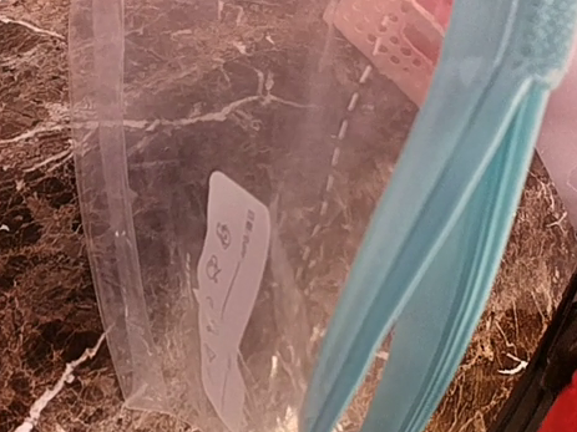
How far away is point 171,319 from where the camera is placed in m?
0.219

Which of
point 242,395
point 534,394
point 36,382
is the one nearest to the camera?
point 36,382

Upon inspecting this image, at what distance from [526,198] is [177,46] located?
420 mm

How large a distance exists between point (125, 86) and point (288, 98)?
11.7 centimetres

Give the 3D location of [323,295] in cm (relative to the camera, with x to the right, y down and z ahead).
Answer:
(2.2, 5.0, 26.5)

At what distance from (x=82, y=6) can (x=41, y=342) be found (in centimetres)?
22.1

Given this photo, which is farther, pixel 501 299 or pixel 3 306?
pixel 501 299

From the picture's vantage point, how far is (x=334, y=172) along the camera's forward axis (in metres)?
0.303

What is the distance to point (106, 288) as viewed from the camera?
0.680 feet

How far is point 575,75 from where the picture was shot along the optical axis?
503 mm

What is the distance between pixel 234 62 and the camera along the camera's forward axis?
0.293 meters

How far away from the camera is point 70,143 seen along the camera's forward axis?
221 millimetres

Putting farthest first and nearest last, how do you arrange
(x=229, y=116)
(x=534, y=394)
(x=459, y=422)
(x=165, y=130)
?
(x=534, y=394) → (x=459, y=422) → (x=229, y=116) → (x=165, y=130)

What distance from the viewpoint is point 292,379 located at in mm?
237

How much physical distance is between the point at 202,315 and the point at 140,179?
8.5 cm

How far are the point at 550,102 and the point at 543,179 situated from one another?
0.135m

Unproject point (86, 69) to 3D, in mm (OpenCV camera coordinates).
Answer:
(-127, -94, 239)

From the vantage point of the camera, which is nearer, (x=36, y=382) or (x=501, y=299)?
(x=36, y=382)

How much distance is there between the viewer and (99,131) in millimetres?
232

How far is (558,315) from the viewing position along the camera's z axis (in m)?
0.424

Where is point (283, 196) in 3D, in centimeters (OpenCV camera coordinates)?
(-0.3, -1.3, 27.8)

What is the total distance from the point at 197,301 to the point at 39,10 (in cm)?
22.3

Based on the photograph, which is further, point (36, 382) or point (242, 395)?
point (242, 395)
